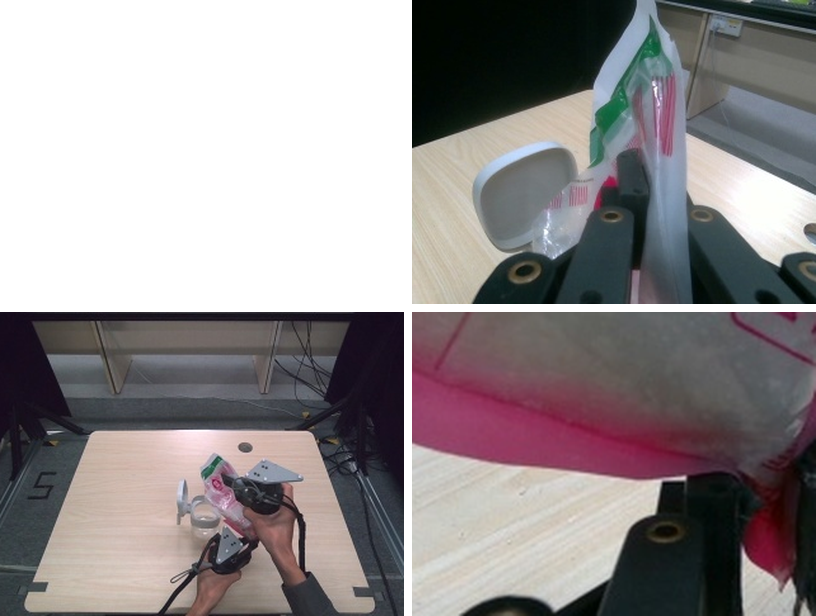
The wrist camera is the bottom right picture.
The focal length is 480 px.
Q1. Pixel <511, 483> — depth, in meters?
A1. About 0.201 m

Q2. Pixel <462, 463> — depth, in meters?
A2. About 0.212 m

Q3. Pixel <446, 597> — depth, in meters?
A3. About 0.163 m

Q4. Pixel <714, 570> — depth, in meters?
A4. About 0.080 m

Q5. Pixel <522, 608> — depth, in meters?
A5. About 0.066 m

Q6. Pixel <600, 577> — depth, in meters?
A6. About 0.163 m

